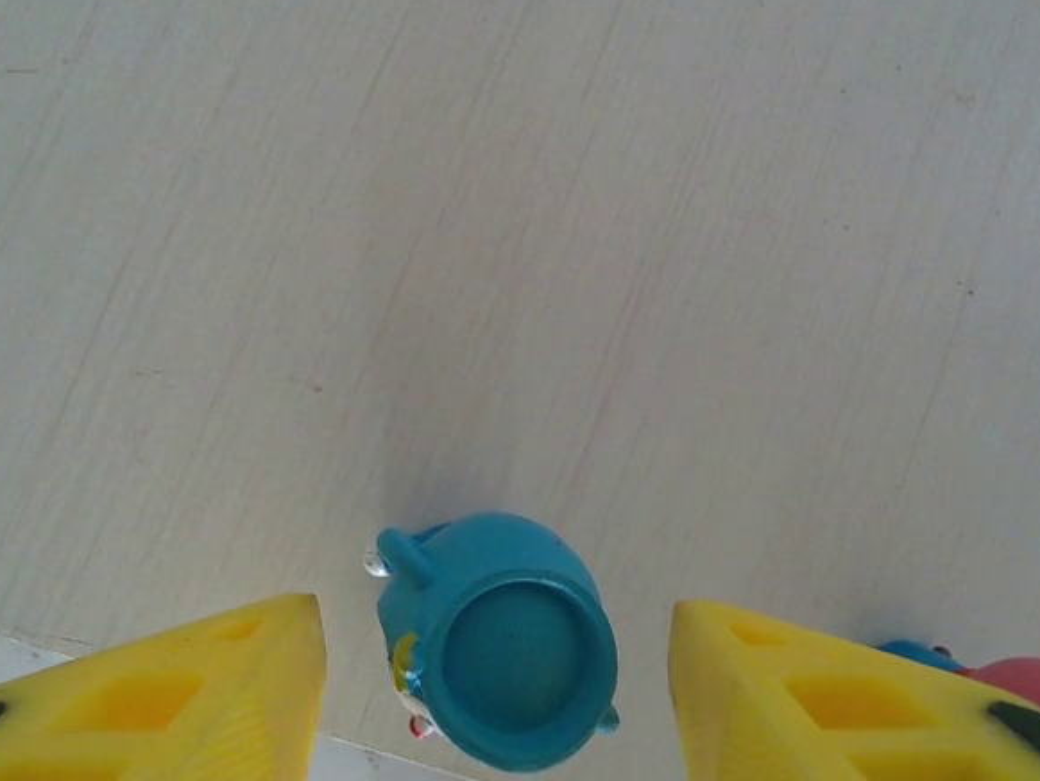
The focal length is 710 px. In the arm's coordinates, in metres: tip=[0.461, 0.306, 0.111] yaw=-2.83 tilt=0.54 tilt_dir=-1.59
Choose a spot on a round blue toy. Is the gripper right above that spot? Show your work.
Round blue toy: at (491, 618)
Going straight down, the gripper lands at: (498, 629)
Error right in the picture ≈ -0.004 m
Error up in the picture ≈ 0.005 m
Picture right, in the arm's axes = (cos(yaw), sin(yaw)) = (cos(-2.83), sin(-2.83)) = (-0.952, -0.307)
Picture up, in the arm's axes = (-sin(yaw), cos(yaw)) = (0.307, -0.952)
Move = error right * picture right + error up * picture up = -0.004 * (-0.952, -0.307) + 0.005 * (0.307, -0.952) = (0.005, -0.004) m
New position = tip + move = (0.461, 0.306) + (0.005, -0.004) = (0.466, 0.302) m
Length of the move = sqrt(0.005^2 + (-0.004)^2) = 0.006 m
Lined up (within 0.02 m)? 0.006 < 0.02, so yes
